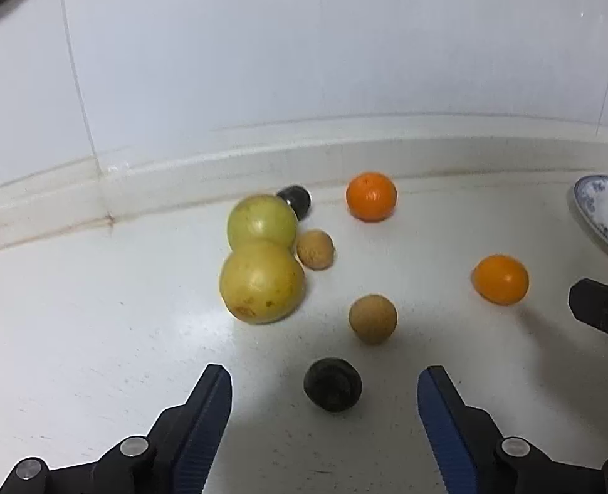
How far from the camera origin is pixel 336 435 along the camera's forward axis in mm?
165

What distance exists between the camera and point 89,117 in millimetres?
281

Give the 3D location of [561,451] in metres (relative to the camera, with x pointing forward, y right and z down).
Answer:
(0.140, 0.128, 0.101)

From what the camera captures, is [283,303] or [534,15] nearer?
[283,303]

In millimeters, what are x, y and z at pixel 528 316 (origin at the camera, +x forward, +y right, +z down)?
(214, 144, 43)

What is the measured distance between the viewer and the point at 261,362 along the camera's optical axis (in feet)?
0.662

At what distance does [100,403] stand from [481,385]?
0.683 feet

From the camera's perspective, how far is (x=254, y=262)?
20.3 centimetres

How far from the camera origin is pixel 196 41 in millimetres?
266

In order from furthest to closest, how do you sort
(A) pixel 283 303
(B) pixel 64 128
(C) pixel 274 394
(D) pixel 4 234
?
(D) pixel 4 234 → (B) pixel 64 128 → (A) pixel 283 303 → (C) pixel 274 394

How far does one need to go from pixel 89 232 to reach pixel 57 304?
0.093 m

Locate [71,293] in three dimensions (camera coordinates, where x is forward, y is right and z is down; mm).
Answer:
(252, -177, 32)

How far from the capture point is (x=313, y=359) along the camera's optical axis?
20.1 centimetres

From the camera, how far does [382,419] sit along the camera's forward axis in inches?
6.68

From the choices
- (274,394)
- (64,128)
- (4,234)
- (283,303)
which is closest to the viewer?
(274,394)

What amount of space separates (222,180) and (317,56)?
13.3cm

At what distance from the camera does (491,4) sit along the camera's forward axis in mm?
275

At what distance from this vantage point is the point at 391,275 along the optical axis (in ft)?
0.825

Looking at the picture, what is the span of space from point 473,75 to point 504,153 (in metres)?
0.092

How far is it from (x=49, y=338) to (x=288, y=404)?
6.79 inches

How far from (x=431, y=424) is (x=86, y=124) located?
333mm

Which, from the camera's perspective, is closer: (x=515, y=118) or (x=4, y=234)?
(x=4, y=234)

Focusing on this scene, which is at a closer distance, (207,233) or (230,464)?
(230,464)
